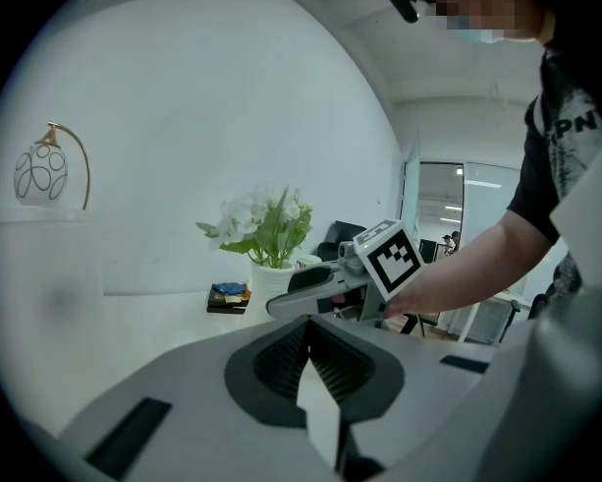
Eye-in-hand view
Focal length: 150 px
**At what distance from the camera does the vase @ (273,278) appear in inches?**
6.7 inches.

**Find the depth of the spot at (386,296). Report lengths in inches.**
5.5 inches.

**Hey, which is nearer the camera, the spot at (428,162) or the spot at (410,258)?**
The spot at (410,258).

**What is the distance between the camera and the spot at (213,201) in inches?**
16.6 inches.

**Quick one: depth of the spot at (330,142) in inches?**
28.7 inches.

